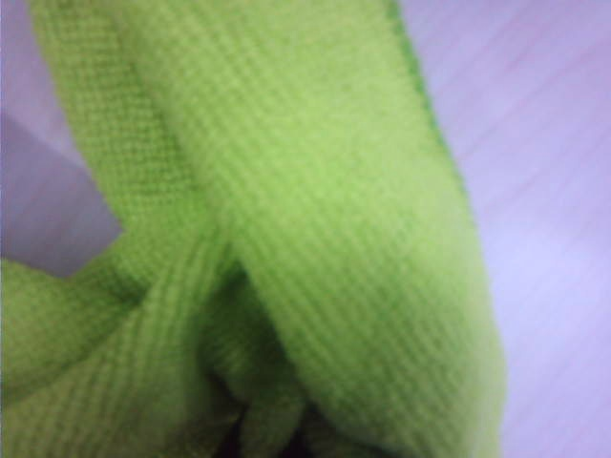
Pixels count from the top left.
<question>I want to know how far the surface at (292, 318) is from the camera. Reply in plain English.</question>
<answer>Roughly 0.075 metres from the viewpoint.</answer>
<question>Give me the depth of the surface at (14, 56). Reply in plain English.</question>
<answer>The surface at (14, 56) sits about 0.082 metres away.</answer>
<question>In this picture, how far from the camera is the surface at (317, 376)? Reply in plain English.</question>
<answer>0.076 metres, roughly.</answer>
